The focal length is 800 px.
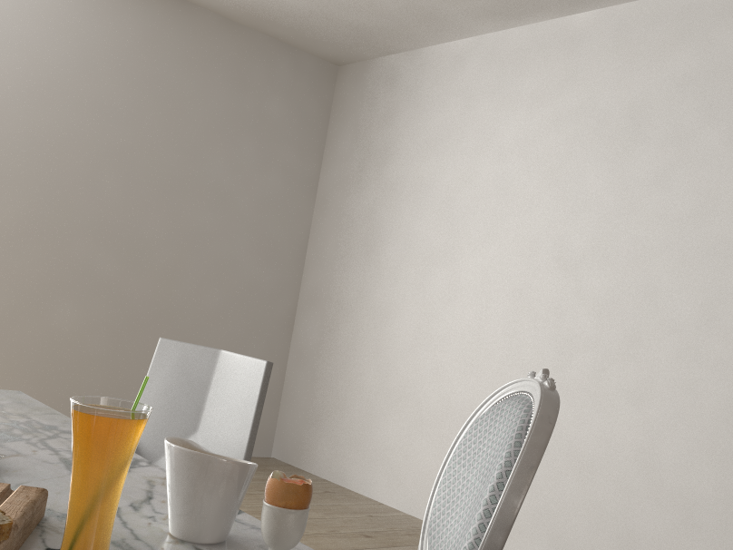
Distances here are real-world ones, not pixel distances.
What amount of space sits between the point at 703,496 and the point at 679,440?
21 centimetres

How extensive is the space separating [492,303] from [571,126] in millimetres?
853

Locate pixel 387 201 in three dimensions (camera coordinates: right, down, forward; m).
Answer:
(0.11, -0.40, 4.34)

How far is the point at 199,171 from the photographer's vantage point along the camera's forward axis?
14.1 ft

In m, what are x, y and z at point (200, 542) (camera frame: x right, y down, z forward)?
(-0.18, 0.30, 0.89)

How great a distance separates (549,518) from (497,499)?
7.69ft

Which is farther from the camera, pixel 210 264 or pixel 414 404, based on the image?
pixel 210 264

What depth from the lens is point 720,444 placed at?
2.82 m

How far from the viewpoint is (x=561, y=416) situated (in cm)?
332

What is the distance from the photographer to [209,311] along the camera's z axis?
4395 millimetres

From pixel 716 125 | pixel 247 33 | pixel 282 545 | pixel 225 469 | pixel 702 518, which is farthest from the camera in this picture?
pixel 247 33

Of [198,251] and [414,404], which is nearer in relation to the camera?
[414,404]

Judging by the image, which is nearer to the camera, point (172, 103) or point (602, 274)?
point (602, 274)

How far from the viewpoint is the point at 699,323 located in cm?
295

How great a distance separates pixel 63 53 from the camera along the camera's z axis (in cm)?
379

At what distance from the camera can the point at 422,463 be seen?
3837 millimetres

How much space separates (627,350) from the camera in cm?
314

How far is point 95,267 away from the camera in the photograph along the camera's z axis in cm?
396

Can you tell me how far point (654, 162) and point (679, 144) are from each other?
116 mm

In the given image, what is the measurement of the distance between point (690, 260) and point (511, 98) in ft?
4.01

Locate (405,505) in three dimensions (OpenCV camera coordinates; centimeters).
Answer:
(18, 111, 387)

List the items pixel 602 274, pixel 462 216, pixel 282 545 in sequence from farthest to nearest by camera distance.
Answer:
pixel 462 216
pixel 602 274
pixel 282 545

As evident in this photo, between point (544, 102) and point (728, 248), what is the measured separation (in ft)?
3.67
